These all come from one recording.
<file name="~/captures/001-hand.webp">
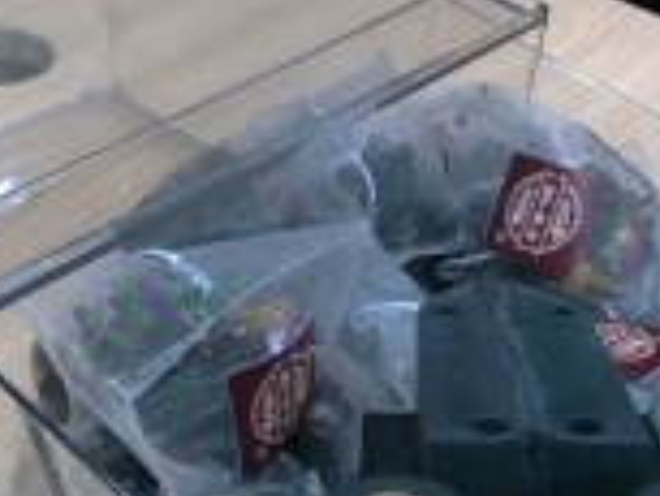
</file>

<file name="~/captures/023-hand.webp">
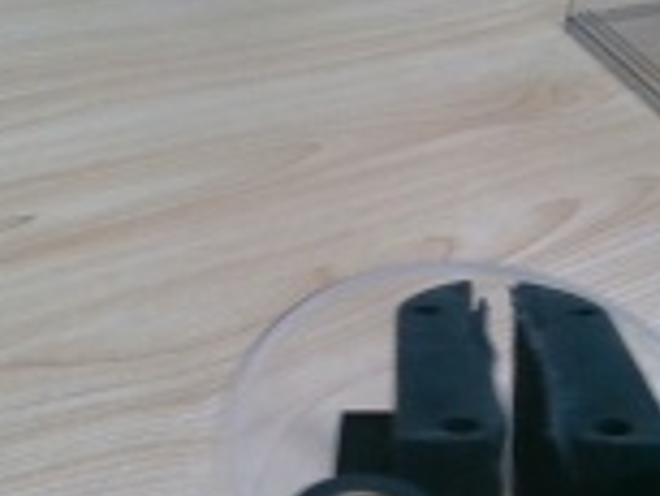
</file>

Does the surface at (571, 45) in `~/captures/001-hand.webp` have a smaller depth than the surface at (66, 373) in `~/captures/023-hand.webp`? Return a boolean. False
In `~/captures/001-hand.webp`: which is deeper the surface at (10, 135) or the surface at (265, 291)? The surface at (10, 135).
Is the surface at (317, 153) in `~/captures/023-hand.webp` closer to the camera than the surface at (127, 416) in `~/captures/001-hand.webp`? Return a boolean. False
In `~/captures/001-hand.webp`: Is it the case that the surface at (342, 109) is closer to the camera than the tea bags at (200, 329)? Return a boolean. False
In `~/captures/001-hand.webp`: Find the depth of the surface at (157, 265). 5.8 inches.
